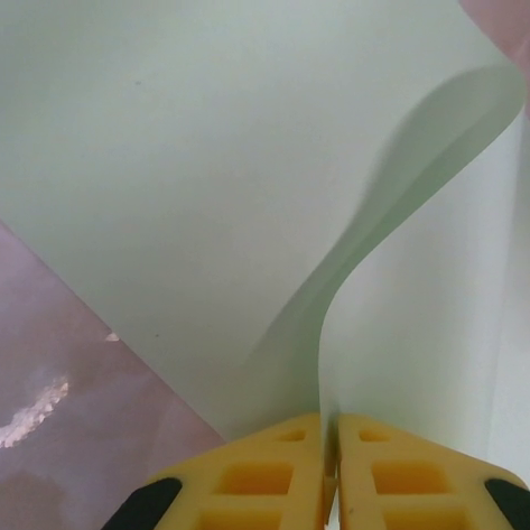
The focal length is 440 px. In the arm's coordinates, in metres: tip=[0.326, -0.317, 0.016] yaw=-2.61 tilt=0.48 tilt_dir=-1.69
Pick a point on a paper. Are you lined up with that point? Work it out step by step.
Paper: pixel (204, 159)
Where the gripper would land: (332, 431)
Gap right in the picture ≈ -0.025 m
Gap up in the picture ≈ 0.056 m
Picture right, in the arm's axes = (cos(yaw), sin(yaw)) = (cos(-2.61), sin(-2.61)) = (-0.862, -0.507)
Picture up, in the arm's axes = (-sin(yaw), cos(yaw)) = (0.507, -0.862)
Move = gap right · picture right + gap up · picture up = -0.025 · (-0.862, -0.507) + 0.056 · (0.507, -0.862) = (0.050, -0.036) m
New position = tip + move = (0.326, -0.317) + (0.050, -0.036) = (0.376, -0.353) m
Distance to move = √(0.050² + (-0.036)²) = 0.062 m
Lined up (within 0.02 m)? 0.062 ≥ 0.02, so no
